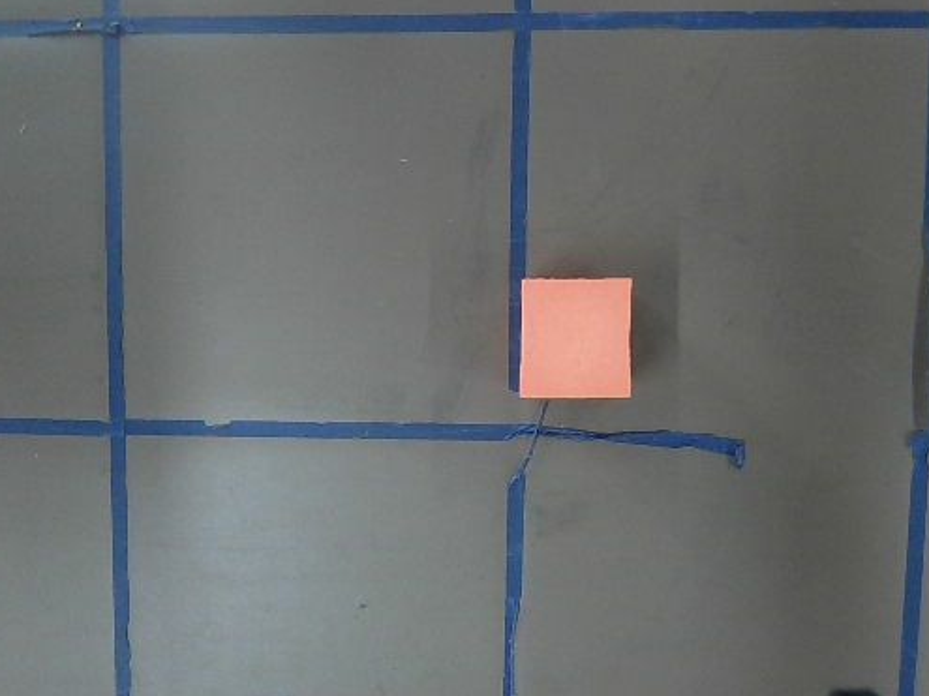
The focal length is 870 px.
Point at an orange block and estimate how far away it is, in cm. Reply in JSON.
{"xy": [573, 319], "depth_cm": 46.2}
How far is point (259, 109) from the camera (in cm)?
51.5
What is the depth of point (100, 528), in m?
0.544
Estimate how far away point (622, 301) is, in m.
0.459
